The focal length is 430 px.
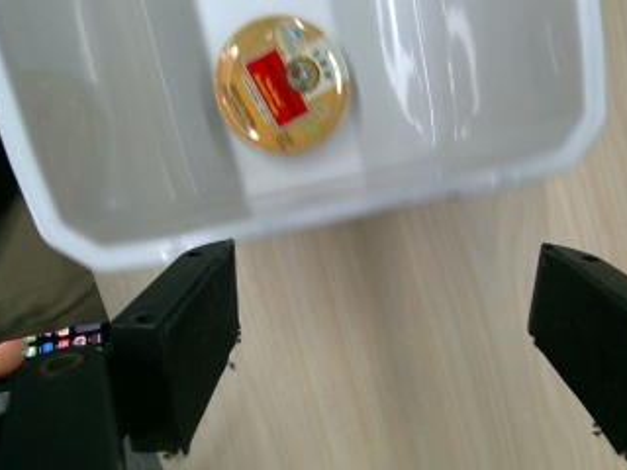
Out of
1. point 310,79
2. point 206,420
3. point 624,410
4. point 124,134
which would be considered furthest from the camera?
point 206,420

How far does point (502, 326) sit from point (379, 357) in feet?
0.28

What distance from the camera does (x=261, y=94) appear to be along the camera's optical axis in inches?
8.98

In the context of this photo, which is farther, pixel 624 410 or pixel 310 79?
pixel 310 79

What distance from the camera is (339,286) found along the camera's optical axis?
0.884ft

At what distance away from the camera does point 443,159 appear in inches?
10.11

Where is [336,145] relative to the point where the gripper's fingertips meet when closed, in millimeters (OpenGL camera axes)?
(-3, 60, -142)

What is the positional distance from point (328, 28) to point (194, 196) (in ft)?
0.41

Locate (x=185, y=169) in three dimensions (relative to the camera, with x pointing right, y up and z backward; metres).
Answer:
(-0.075, 0.039, -0.255)

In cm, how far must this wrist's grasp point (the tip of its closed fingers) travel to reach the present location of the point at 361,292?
16.2

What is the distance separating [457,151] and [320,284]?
119 millimetres

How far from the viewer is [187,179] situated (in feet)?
0.84

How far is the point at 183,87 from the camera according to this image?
24.8cm

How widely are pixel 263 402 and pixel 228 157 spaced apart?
15.8cm

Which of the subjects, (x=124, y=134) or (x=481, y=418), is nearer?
(x=124, y=134)

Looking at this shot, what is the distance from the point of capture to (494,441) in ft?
0.94

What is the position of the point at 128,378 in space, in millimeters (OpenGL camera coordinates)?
(-29, -22, -68)

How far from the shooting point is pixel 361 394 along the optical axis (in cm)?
28.1

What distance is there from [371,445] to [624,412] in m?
0.25

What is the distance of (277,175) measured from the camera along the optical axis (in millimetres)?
256

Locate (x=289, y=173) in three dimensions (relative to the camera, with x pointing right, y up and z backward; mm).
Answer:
(-14, 37, -256)

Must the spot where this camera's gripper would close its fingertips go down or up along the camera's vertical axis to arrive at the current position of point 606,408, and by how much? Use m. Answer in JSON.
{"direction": "down", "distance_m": 0.024}

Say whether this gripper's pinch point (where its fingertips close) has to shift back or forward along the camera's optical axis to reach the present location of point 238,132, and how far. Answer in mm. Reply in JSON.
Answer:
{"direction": "forward", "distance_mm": 122}

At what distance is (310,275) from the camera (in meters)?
0.27

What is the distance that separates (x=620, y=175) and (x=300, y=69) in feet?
0.70

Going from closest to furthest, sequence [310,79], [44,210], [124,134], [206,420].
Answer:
[44,210] < [310,79] < [124,134] < [206,420]

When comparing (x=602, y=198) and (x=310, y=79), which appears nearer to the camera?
(x=310, y=79)
